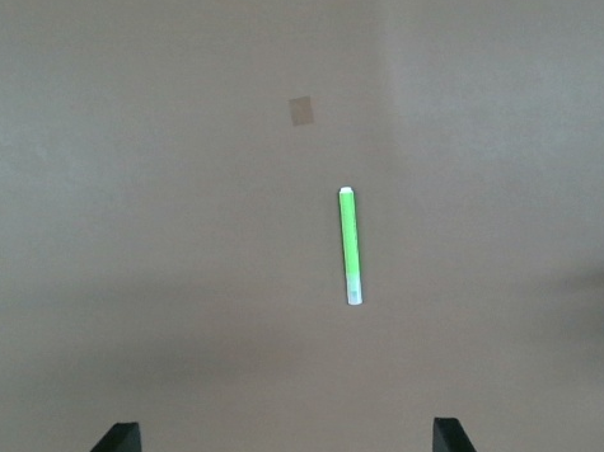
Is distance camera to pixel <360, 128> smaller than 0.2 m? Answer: nope
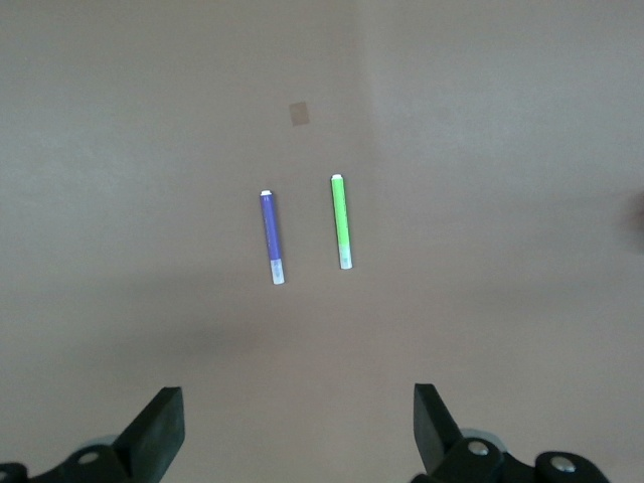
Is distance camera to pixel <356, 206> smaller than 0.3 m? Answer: nope
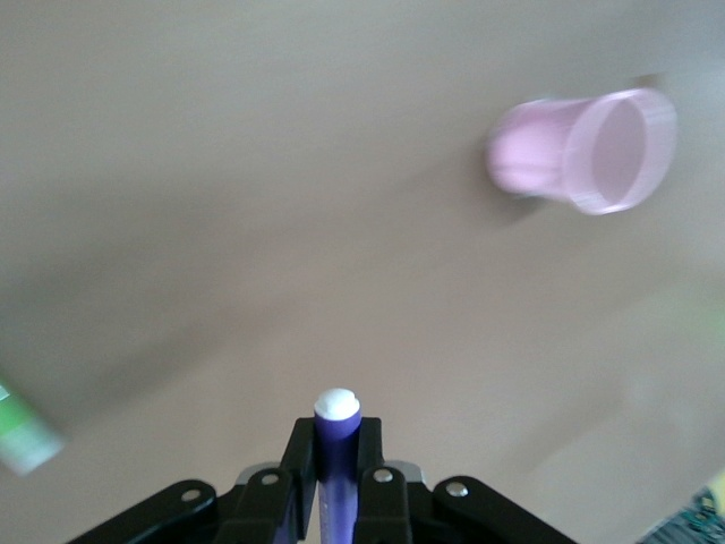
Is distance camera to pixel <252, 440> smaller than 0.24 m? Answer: nope
